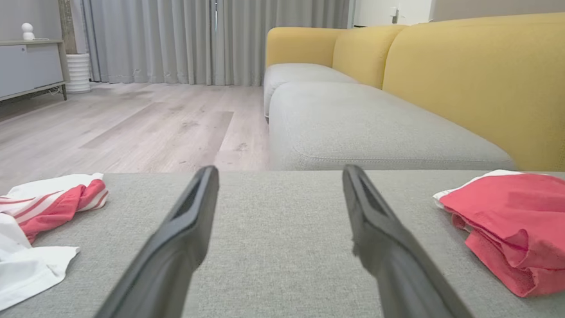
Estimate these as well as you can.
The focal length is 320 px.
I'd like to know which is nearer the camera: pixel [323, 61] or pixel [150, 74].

pixel [323, 61]

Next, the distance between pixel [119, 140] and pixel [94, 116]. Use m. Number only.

0.64

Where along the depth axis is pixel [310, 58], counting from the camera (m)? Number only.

2.84

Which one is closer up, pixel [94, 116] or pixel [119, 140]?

pixel [119, 140]

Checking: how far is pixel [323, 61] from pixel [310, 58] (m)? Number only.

0.12

